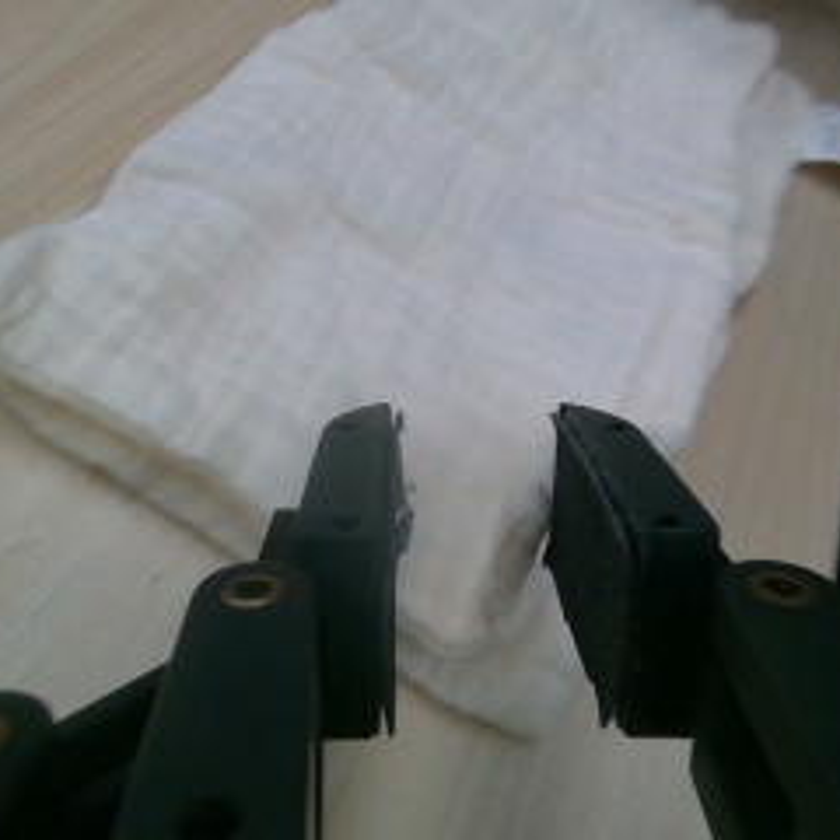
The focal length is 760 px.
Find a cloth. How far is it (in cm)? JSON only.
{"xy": [442, 225], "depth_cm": 19.5}
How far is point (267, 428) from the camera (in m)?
0.147
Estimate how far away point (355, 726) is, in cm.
7.3
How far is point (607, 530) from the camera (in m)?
0.081
